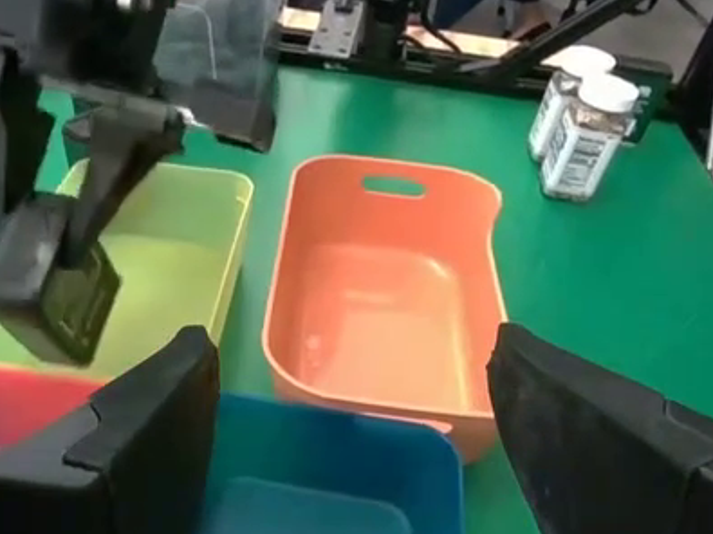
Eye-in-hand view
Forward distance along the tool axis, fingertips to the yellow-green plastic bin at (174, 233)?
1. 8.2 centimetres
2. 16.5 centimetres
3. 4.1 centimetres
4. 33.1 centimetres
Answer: 4
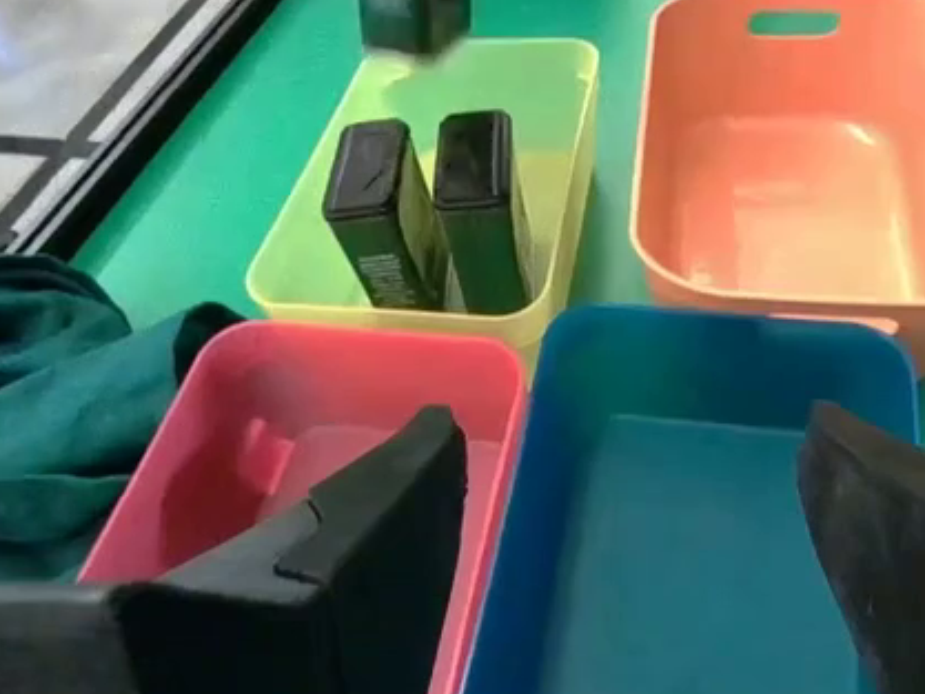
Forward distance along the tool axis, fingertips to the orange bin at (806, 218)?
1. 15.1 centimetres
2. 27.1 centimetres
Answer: 2
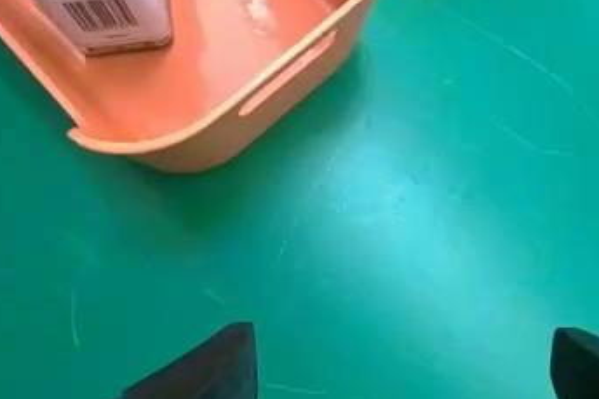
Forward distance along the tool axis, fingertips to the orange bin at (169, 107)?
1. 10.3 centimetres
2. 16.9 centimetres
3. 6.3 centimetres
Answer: 2
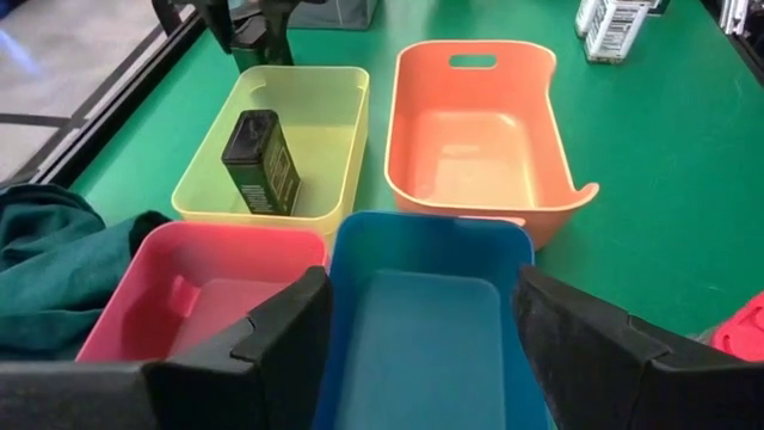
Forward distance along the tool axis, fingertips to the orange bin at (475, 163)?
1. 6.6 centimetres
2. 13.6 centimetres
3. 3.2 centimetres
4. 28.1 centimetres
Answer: 4
